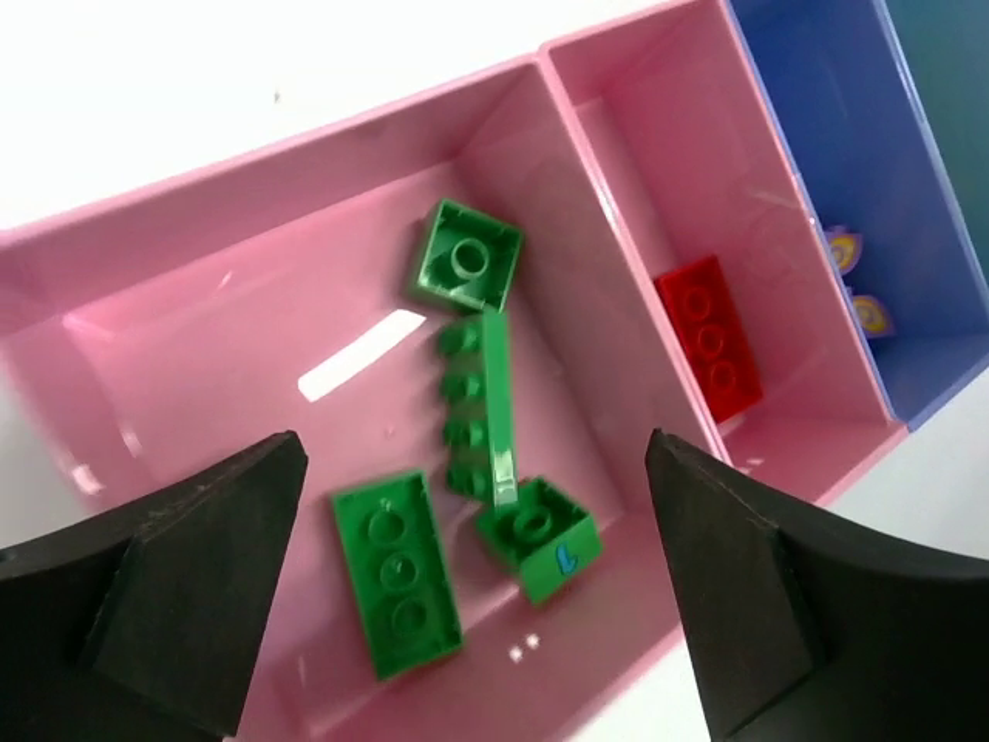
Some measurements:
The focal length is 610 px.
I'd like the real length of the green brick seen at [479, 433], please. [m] Around 0.061 m
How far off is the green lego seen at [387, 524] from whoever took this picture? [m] Around 0.203 m
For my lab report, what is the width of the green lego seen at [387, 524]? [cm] Around 3.1 cm
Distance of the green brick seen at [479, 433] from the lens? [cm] Around 19.7 cm
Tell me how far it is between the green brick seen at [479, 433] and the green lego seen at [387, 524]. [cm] Around 4.5 cm
